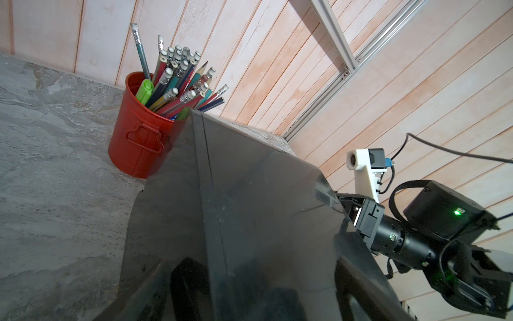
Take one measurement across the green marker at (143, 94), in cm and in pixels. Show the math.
True span ≈ 2.6 cm
Endpoints: (140, 102), (150, 80)
Span in the image = √((150 − 140)² + (102 − 80)²) = 24 px
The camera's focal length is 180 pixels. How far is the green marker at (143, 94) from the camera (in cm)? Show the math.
Distance from the camera = focal length × true span ÷ span in the image = 180 × 2.6 ÷ 24 = 19.5 cm
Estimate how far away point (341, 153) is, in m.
0.745
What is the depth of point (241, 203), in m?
0.112
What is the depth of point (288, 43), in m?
0.520
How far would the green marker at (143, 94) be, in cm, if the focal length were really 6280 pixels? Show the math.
Distance from the camera = focal length × true span ÷ span in the image = 6280 × 2.6 ÷ 24 = 680.3 cm
